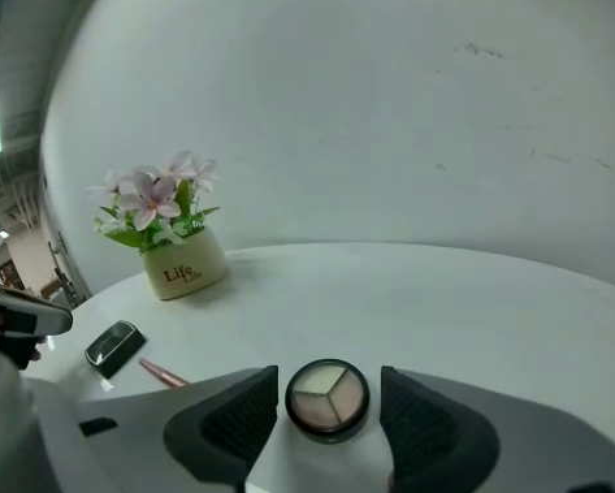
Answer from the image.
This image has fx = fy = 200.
Input: The pink brush located at column 160, row 372 is how far from the camera? Reply in plain English.
Output: Around 12.5 centimeters.
Input: How far is the spot at pixel column 286, row 184 from me, looking through this camera? Reply in plain English.
Output: Estimated at 34.6 centimeters.
Input: Let me know whether the spot at pixel column 418, row 308 is farther from the camera than 40 centimeters.
Output: No.
Input: camera distance: the spot at pixel column 327, row 148 less than the round eyeshadow palette located at column 327, row 397?
Output: No.
Input: What's the distance to the spot at pixel column 385, row 328 from the camera position? Reply in plain English.
Output: It's 14.9 centimeters away.
Input: how far away is the spot at pixel column 229, row 220 from the camera in this shot
Reply in plain English.
Output: Roughly 42.0 centimeters.
Input: What's the camera depth reading for the spot at pixel column 351, row 180? Reply in plain English.
Output: About 30.2 centimeters.
